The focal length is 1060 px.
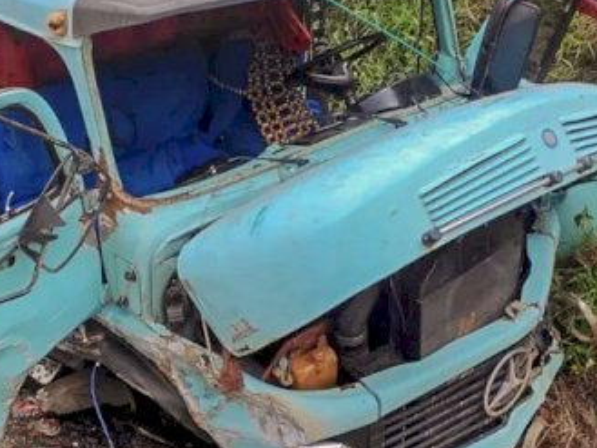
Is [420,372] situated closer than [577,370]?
Yes

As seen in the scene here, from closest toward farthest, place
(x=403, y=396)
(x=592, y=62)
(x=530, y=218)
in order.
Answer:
1. (x=403, y=396)
2. (x=530, y=218)
3. (x=592, y=62)

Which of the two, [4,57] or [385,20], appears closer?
[4,57]

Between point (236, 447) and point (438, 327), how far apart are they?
0.72m

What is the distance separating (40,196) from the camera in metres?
3.27

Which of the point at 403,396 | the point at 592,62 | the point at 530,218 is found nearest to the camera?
the point at 403,396

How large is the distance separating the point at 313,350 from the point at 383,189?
640 millimetres

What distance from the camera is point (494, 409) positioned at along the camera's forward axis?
3.55m

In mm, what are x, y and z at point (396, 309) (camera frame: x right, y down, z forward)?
(294, 258, 3340)

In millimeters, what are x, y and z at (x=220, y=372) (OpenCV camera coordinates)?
(-235, 442, 3194)

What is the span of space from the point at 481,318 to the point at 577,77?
213 cm

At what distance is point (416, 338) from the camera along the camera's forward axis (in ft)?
10.9

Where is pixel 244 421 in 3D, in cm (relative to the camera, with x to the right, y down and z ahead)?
(-17, 60, 326)

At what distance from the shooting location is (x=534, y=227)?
3.86 m

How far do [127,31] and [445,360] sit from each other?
1620 millimetres

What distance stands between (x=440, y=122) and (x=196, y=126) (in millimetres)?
1279

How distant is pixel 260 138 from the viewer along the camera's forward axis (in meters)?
4.22

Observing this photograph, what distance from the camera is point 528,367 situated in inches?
144

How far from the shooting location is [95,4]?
3.32m

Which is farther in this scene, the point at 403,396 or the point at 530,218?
the point at 530,218

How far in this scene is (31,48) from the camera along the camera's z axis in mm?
3948

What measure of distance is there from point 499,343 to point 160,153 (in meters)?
1.41

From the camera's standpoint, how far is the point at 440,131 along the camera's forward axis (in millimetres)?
3141
